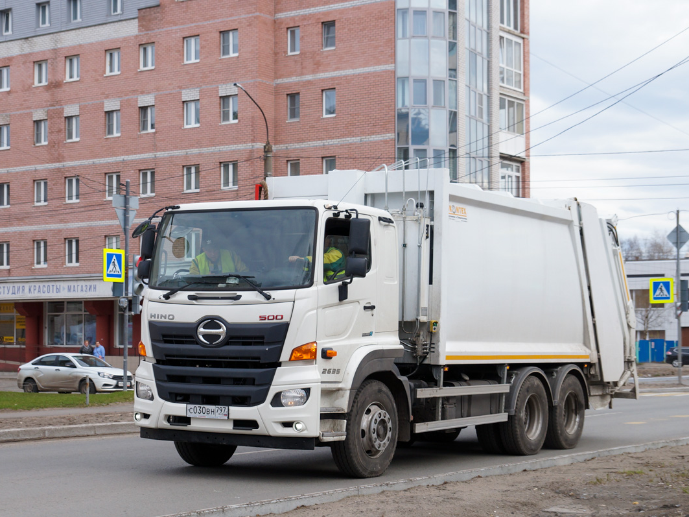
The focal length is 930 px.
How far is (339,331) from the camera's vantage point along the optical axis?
8906 mm

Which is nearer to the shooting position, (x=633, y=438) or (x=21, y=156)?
(x=633, y=438)

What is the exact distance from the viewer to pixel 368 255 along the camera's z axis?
933cm

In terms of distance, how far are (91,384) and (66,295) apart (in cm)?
1987

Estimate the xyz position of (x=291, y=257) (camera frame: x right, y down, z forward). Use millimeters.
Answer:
(-496, -6, 8781)

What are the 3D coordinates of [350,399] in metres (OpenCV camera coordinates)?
(0.06, 1.34, 8.86)

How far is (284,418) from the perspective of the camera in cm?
851

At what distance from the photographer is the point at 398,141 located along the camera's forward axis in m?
39.4

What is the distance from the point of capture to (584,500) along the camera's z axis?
25.7ft

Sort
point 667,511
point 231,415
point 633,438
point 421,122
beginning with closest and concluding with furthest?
point 667,511
point 231,415
point 633,438
point 421,122

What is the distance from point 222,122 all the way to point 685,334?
51.1 m

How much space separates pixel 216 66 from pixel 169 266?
3504cm

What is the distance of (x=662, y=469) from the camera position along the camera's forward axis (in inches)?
390

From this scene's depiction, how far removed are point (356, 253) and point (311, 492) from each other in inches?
87.6

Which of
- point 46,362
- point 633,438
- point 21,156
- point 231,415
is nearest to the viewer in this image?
point 231,415

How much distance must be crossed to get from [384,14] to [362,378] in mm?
32697

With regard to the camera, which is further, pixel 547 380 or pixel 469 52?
pixel 469 52

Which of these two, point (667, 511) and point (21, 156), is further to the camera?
point (21, 156)

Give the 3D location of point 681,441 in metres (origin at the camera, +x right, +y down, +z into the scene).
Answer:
(4.73, 2.57, 13.06)

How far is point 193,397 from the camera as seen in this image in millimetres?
8858

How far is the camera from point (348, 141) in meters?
40.4

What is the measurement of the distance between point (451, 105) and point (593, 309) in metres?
27.2

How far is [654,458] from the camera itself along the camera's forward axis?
11.0m
